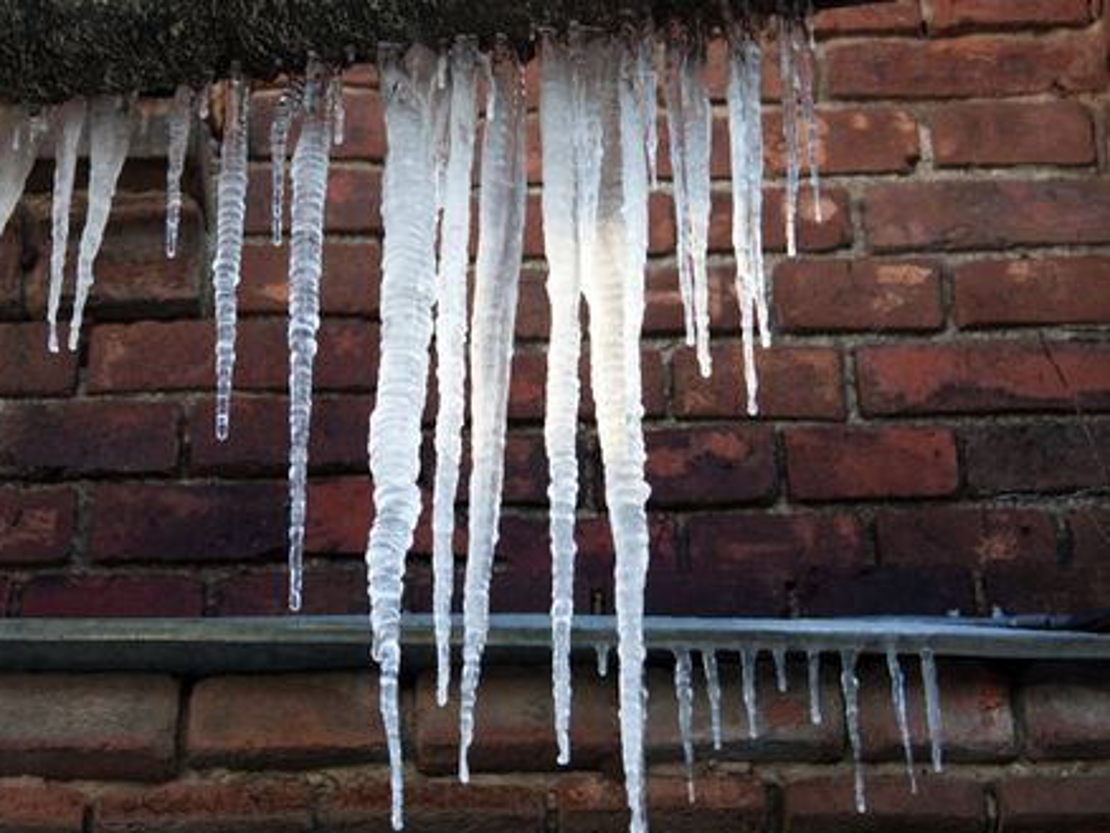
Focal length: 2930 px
Report the depth value at the red brick at (x=964, y=67).
242 centimetres

In the real world, how long is the red brick at (x=964, y=67)?
23 centimetres

